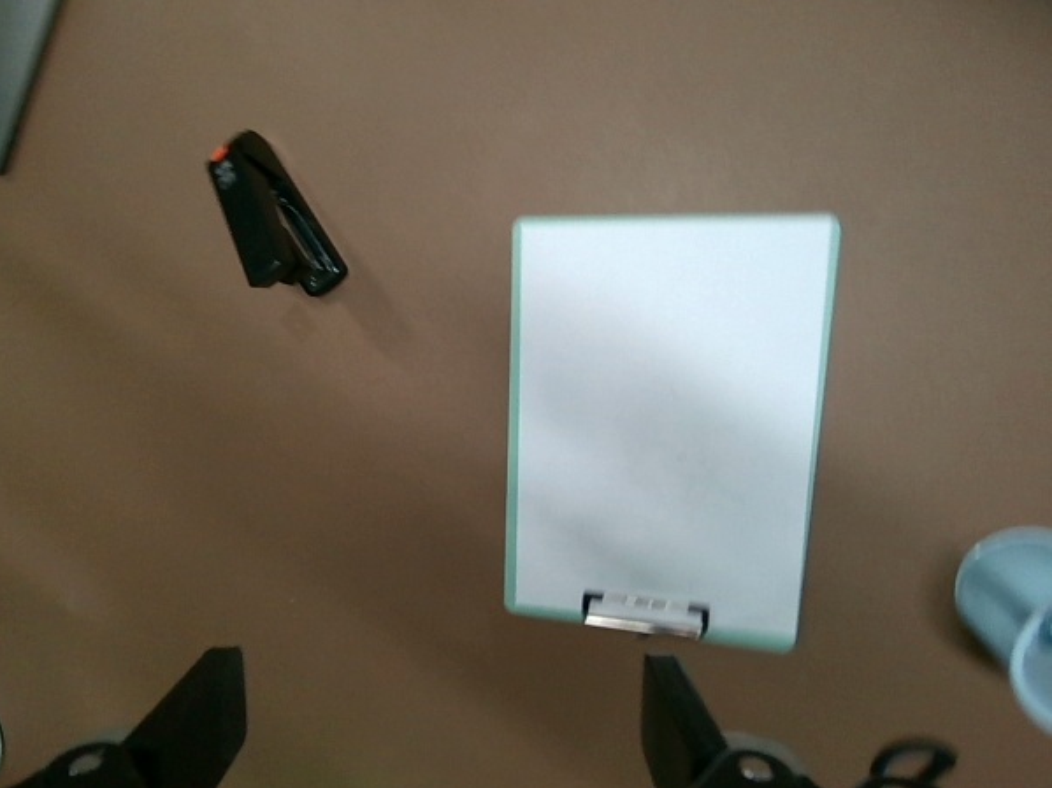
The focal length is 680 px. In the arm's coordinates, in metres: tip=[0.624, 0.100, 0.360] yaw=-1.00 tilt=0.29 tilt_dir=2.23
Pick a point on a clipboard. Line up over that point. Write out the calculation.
Clipboard: at (671, 332)
Where the gripper would land: (612, 435)
Gap right in the image ≈ 0.041 m
Gap up in the image ≈ 0.076 m
Image right, in the arm's axes = (cos(yaw), sin(yaw)) = (cos(-1.00), sin(-1.00)) = (0.540, -0.841)
Image up, in the arm's axes = (-sin(yaw), cos(yaw)) = (0.841, 0.540)
Move = gap right * image right + gap up * image up = 0.041 * (0.540, -0.841) + 0.076 * (0.841, 0.540) = (0.086, 0.007) m
Goal = tip + move = (0.624, 0.100) + (0.086, 0.007) = (0.710, 0.107) m
Distance to move = sqrt(0.086^2 + 0.007^2) = 0.086 m
Lined up to begin with (within 0.02 m)? 0.086 >= 0.02, so no
